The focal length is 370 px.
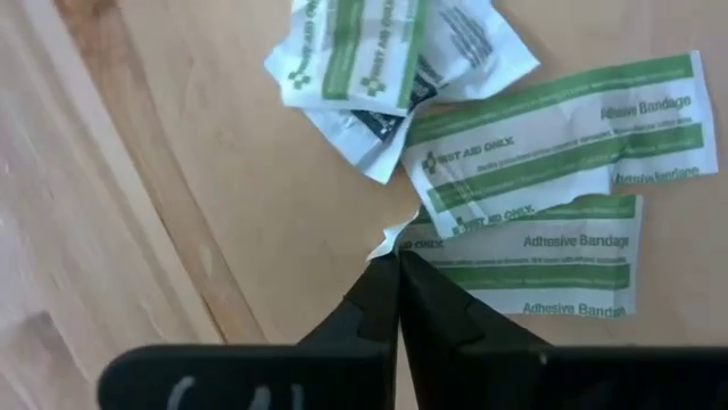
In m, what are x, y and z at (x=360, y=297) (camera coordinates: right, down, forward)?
(-0.001, 0.018, 0.075)

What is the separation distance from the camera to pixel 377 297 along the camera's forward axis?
0.075m

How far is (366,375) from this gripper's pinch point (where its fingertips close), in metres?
0.076

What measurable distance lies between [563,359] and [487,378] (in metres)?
0.015

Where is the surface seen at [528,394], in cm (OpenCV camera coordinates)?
(1.7, 2.0, 3.9)

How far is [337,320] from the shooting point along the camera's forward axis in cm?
6.4

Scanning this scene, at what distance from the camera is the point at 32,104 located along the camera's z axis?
10.6cm

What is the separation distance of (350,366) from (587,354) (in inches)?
0.90

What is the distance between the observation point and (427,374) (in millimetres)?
73

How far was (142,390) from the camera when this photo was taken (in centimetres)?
3.4

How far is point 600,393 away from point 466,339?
0.080 ft

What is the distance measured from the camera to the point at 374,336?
0.196 ft

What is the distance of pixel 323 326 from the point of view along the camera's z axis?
0.206 ft

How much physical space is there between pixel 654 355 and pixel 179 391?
4.5 cm

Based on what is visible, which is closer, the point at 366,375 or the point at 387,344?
the point at 366,375

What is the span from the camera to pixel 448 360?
0.199 feet

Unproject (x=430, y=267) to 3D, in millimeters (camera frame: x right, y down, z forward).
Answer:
(16, 15, 92)

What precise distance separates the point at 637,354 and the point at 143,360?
4.7cm

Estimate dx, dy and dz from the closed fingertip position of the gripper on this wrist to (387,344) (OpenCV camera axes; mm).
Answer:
(-7, 2, -52)

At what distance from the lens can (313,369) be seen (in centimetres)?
3.4
